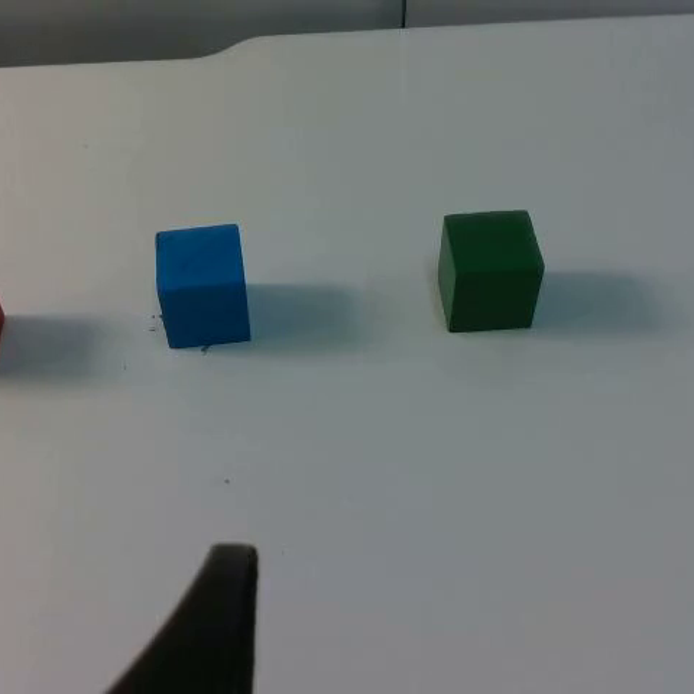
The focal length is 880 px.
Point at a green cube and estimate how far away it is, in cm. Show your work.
Position in the image: (492, 269)
Endpoints: (486, 213), (493, 330)
Size in pixels = √((493 - 486)² + (330 - 213)²) = 117 px
Physical size ≈ 6.8 cm
Distance = focal length × physical size / size in pixels = 880 × 6.8 / 117 = 51.1 cm
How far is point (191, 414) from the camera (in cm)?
49.1
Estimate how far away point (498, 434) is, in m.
0.473
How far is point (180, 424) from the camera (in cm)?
48.7
